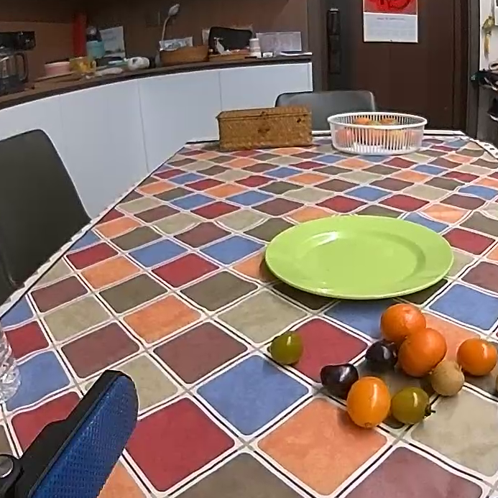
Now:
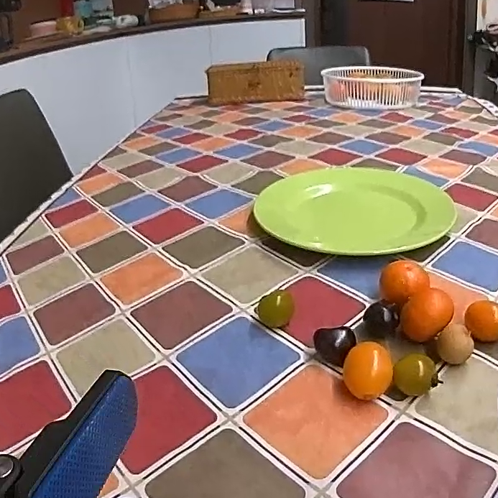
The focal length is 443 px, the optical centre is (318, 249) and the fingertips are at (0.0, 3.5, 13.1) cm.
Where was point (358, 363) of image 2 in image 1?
[360, 395]
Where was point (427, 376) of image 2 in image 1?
[422, 407]
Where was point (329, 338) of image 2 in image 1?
[334, 374]
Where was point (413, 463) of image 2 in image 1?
[409, 482]
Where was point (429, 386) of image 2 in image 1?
[423, 416]
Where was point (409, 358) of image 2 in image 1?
[406, 390]
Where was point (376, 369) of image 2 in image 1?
[375, 400]
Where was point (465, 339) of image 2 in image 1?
[456, 374]
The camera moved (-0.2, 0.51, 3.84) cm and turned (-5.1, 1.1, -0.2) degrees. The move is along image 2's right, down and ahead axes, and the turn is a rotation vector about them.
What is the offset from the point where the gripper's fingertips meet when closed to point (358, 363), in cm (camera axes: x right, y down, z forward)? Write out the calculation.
Same point in image 1: (360, 395)
Lens distortion: too large to triangulate
Depth ≈ 26.3 cm
Right of the camera ≈ 2.5 cm
Down from the camera ≈ 7.0 cm
Offset = (right, down, depth) - fingertips = (2.5, 7.0, 26.3) - (0.0, 3.5, 13.1) = (2.5, 3.5, 13.2) cm
Between the fingers? no
